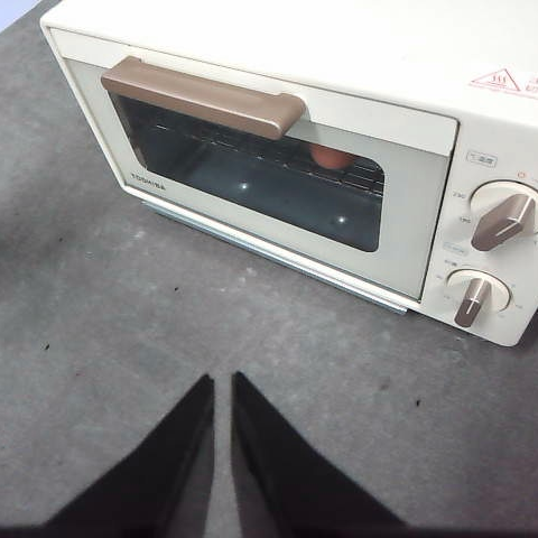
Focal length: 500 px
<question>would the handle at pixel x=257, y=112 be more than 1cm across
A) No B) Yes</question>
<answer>B</answer>
